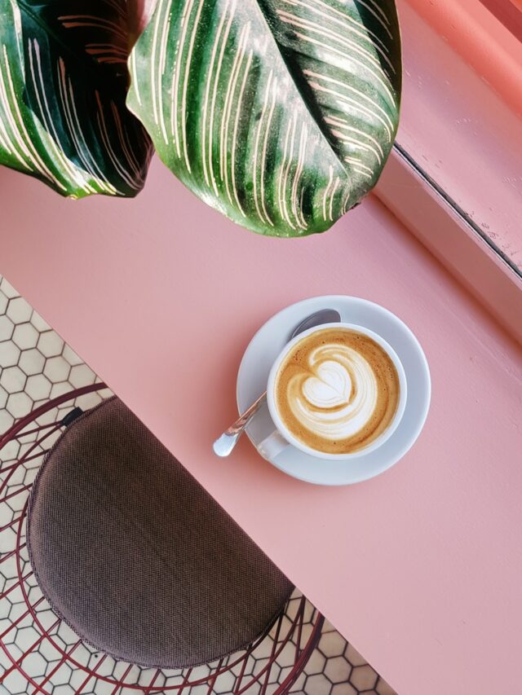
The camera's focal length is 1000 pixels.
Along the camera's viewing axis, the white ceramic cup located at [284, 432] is 716 millimeters out.
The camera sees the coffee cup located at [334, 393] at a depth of 724 millimeters.
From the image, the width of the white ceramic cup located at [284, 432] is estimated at 97 millimeters.
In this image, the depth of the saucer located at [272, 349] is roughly 768 millimeters.
